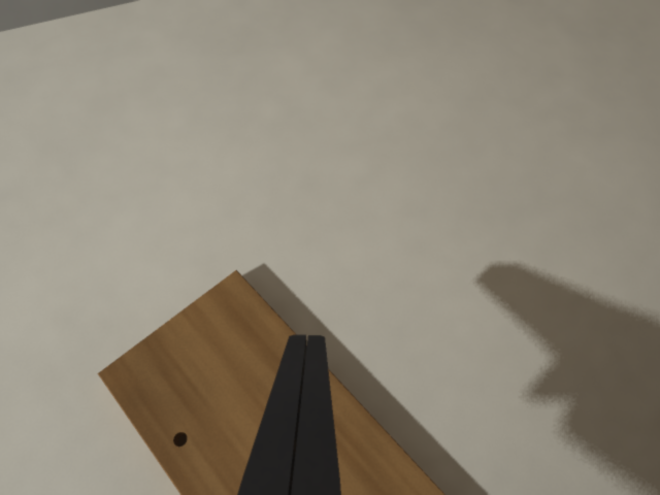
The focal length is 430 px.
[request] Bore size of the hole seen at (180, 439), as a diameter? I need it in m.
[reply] 0.005 m
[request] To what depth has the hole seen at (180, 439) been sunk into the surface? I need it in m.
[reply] 0.007 m
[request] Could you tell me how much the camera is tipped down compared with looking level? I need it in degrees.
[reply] 60°
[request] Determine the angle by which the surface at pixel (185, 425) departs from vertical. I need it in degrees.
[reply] 90°
